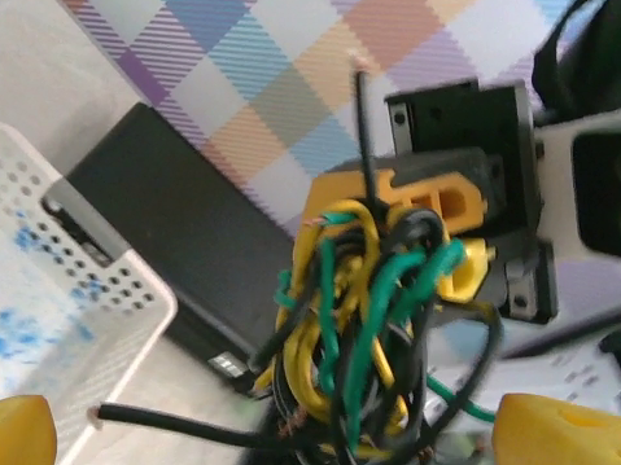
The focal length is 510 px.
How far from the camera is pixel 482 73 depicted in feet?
2.081

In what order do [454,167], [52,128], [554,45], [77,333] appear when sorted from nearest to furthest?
1. [454,167]
2. [554,45]
3. [77,333]
4. [52,128]

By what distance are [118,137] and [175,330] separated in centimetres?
20.1

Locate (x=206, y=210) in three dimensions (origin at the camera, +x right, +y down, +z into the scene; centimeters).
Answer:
(-11.3, -2.4, 54.6)

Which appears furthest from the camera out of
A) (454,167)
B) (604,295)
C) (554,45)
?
(604,295)

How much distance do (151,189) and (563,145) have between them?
0.399 m

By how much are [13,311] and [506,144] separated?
1.268 ft

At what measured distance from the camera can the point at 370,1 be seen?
625mm

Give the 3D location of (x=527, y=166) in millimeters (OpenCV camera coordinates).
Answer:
(77, -24, 187)

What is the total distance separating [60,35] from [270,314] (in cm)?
42.9

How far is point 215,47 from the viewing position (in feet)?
2.278

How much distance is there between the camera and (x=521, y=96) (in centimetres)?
18.2

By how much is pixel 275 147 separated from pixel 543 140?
0.574m

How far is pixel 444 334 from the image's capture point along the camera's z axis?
820mm

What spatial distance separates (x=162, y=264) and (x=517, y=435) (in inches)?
16.08

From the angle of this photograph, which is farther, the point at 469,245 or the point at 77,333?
the point at 77,333

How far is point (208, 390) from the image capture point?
513 millimetres

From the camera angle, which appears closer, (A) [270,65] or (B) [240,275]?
(B) [240,275]

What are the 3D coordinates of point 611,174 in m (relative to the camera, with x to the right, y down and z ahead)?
(0.091, -0.018, 0.162)

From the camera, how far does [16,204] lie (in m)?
0.407

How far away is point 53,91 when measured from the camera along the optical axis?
1.803 ft

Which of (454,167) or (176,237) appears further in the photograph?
(176,237)

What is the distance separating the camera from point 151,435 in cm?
43.9
